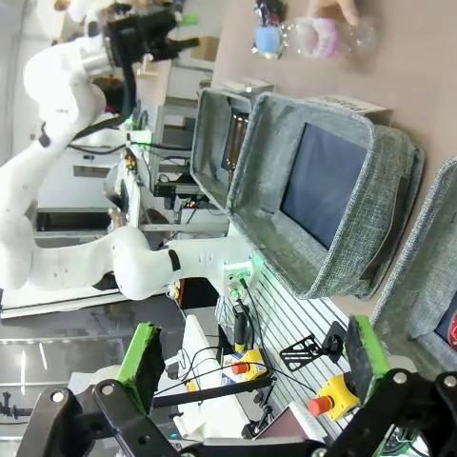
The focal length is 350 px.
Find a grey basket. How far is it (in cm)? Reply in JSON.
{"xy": [266, 232], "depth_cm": 56.6}
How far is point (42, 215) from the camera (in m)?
4.885
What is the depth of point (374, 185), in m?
0.338
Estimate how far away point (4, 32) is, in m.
3.011
